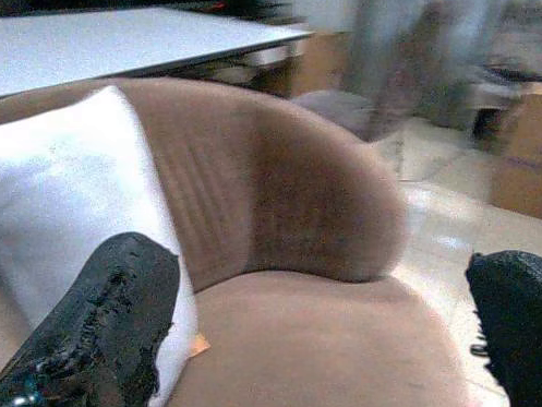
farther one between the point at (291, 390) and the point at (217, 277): the point at (217, 277)
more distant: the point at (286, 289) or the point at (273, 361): the point at (286, 289)
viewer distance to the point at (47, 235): 18.8 in
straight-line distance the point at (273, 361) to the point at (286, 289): 7.8 in
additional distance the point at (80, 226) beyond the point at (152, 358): 16.6 in
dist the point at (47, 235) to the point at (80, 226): 1.4 in
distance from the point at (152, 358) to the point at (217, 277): 31.2 in
